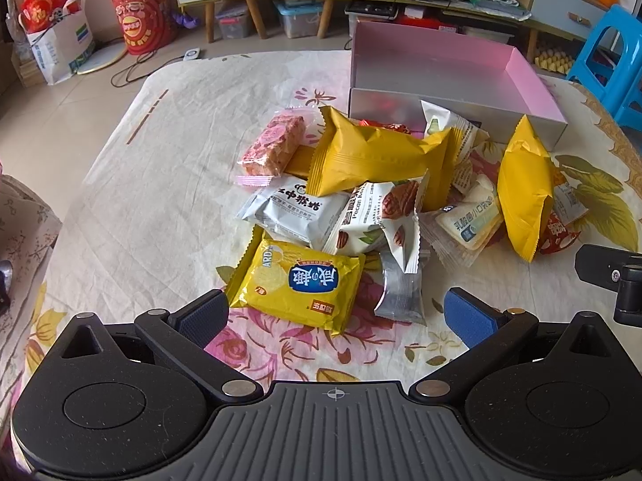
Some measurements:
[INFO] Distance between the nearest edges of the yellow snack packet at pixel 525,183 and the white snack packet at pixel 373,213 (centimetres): 6.1
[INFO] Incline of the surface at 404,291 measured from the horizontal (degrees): 9
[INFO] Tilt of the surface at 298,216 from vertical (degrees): 88
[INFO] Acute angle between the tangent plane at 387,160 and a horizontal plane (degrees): 39
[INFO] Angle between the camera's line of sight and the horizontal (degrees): 59
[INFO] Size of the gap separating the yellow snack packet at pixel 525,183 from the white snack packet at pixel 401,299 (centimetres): 6.3
